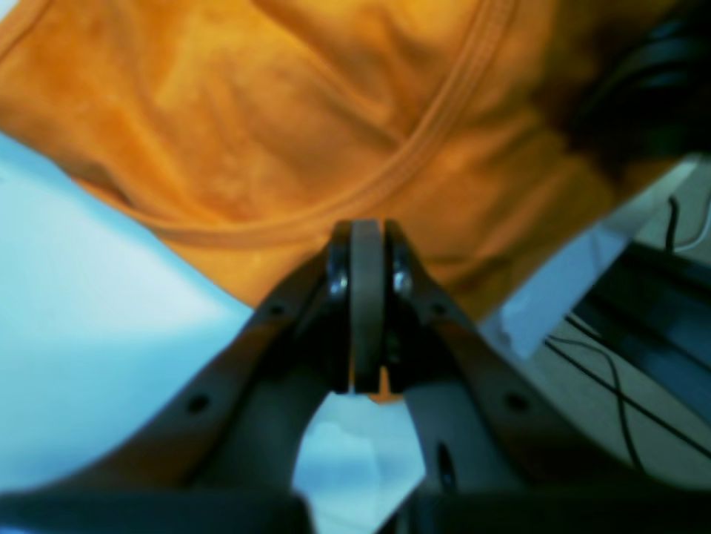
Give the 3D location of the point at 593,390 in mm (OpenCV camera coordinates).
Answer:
(599, 310, 992)

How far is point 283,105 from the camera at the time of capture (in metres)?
0.140

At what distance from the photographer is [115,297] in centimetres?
17.3

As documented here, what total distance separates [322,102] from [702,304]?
0.649 ft

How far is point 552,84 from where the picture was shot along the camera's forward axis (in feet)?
0.462

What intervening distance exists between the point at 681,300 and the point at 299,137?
20.0 centimetres

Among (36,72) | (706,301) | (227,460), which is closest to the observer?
(227,460)

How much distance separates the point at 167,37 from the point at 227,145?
1.54 inches

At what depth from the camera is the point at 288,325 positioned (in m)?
0.081

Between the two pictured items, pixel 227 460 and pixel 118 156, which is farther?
pixel 118 156

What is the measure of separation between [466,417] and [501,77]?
0.120 metres

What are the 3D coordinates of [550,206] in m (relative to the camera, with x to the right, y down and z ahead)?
(0.074, -0.023, 0.151)

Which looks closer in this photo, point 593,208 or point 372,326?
point 372,326

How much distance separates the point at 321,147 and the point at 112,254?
3.85 inches

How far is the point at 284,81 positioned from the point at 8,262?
0.464 ft

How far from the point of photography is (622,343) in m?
0.214

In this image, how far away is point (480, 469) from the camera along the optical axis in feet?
0.200

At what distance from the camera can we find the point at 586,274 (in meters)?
0.176

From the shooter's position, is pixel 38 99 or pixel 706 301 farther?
pixel 706 301

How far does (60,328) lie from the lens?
0.590 feet

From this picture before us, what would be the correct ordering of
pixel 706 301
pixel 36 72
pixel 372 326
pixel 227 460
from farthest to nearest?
pixel 706 301 > pixel 36 72 > pixel 372 326 > pixel 227 460

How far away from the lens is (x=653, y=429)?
39.50 inches

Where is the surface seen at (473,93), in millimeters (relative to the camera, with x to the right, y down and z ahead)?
(41, -60, 138)
